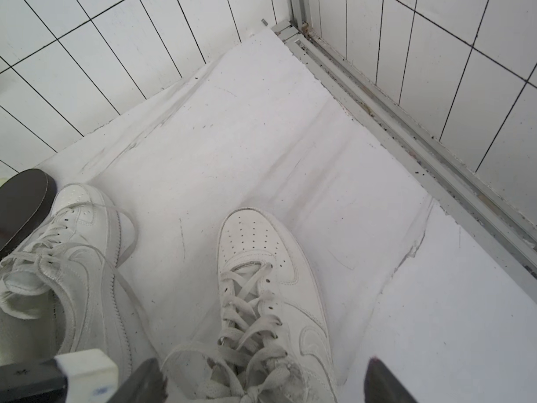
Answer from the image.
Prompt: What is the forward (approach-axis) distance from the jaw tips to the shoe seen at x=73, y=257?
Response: Roughly 21 centimetres.

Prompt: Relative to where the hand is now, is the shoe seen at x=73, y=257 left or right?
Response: Left!

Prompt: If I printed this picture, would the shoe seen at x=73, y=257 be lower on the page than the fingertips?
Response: No.

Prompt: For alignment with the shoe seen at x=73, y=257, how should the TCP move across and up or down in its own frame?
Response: Left by 21 centimetres; down by 11 centimetres.

